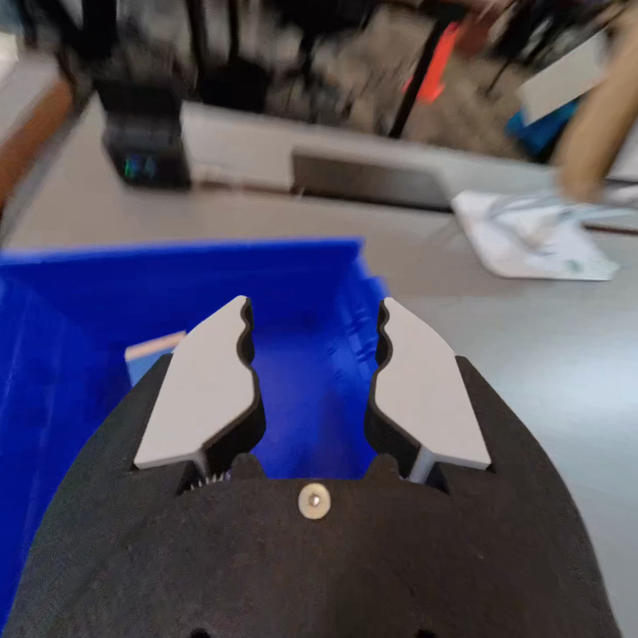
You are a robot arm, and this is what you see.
greater camera distance (the blue bin at pixel (69, 310), the spot at pixel (571, 174)): spot at pixel (571, 174)
front-most of the spot at pixel (347, 395), the spot at pixel (433, 352): spot at pixel (433, 352)
camera range to the spot at pixel (92, 127) (mm): 343
the spot at pixel (92, 127) ↔ the blue bin at pixel (69, 310) distance (mm): 319
camera depth of the spot at pixel (426, 50) (mm): 1463
the spot at pixel (497, 99) camera range (mm): 2686
